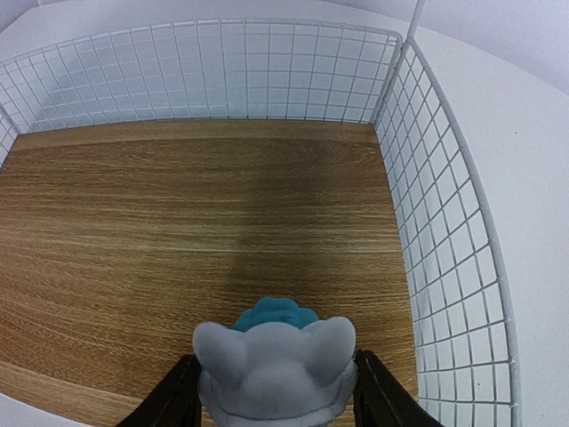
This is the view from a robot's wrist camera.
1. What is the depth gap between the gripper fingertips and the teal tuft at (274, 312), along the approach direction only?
0.013 m.
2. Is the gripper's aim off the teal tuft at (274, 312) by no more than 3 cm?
yes
